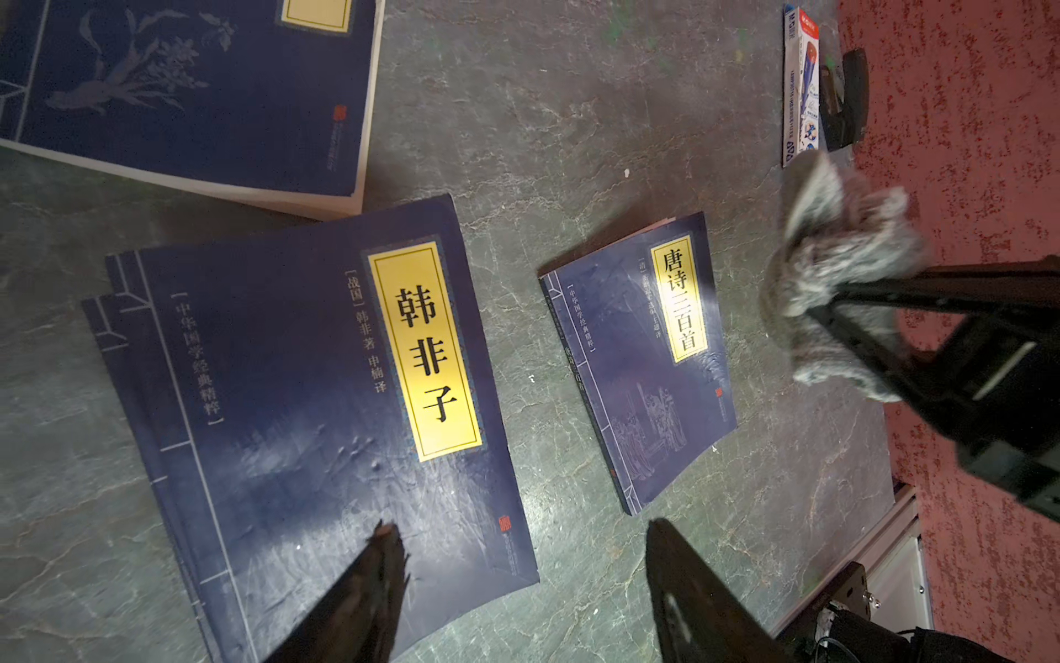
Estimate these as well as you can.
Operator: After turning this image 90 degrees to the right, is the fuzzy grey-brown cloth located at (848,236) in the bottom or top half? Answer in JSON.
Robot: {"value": "bottom"}
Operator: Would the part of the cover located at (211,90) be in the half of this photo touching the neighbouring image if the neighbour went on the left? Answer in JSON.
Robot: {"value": "yes"}
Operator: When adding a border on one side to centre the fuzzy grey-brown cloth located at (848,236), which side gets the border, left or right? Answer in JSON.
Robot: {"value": "right"}
